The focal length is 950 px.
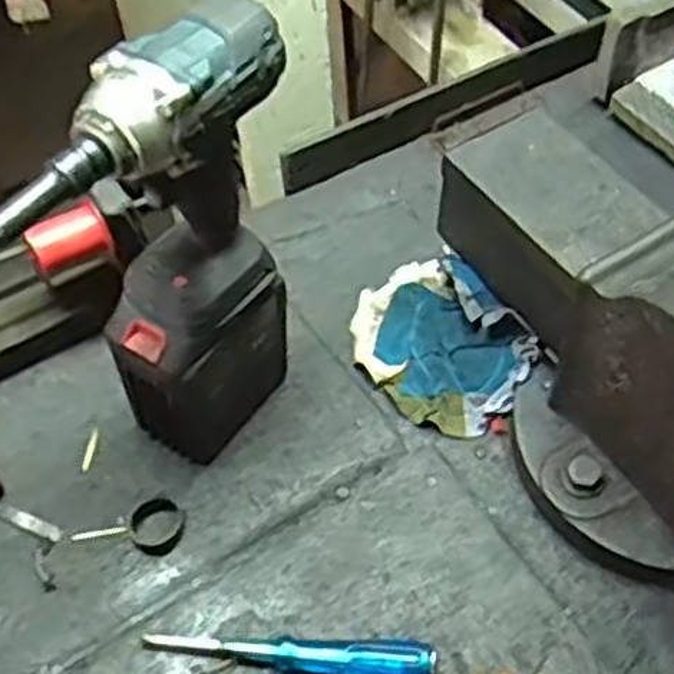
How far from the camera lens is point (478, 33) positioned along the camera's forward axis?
1188 millimetres

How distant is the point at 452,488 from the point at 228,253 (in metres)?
0.251

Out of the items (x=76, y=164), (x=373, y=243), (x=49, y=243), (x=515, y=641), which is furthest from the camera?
(x=373, y=243)

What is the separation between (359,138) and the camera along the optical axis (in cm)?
92.0

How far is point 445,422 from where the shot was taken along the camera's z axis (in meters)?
0.761

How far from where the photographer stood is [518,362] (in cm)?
75.0

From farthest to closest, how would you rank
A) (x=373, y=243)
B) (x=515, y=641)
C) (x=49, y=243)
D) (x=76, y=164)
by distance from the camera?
(x=373, y=243) > (x=49, y=243) > (x=515, y=641) > (x=76, y=164)

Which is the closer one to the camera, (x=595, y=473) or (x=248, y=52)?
(x=248, y=52)

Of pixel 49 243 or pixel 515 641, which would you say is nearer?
pixel 515 641

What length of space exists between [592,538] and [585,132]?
1.661 ft

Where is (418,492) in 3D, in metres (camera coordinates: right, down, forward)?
(0.065, 0.121, 0.731)

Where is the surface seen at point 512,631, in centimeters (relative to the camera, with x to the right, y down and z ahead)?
(12.5, 20.8, 65.7)

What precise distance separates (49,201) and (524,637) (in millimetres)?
422

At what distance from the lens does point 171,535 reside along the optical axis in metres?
0.716

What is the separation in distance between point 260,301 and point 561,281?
0.215 m

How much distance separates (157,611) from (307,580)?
105mm

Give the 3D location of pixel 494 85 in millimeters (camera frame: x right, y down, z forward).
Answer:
(167, -265, 980)

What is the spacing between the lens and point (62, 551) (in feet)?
2.351

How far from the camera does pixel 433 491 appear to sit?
0.730 m

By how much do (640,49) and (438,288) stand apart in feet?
1.159

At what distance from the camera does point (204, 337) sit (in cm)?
64.1

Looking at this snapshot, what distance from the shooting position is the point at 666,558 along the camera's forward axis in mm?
647

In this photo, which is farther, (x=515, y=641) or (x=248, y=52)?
(x=515, y=641)
